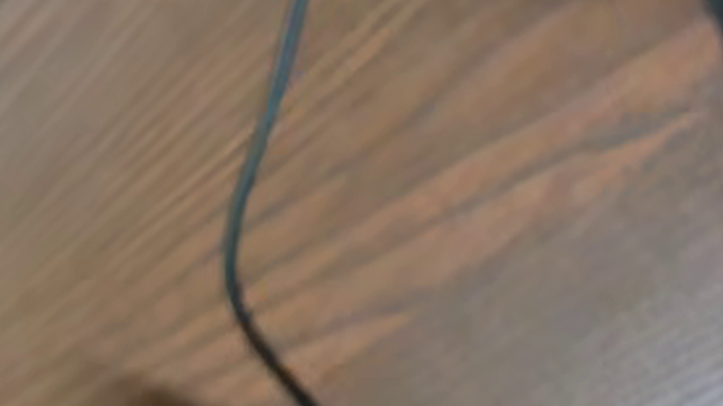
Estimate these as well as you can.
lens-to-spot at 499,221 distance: 0.271 m
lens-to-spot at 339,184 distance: 0.295 m
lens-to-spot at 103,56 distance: 0.342 m
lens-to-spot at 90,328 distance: 0.351 m
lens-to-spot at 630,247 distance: 0.253 m
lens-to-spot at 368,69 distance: 0.289 m
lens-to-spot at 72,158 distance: 0.352 m
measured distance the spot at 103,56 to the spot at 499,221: 0.177 m
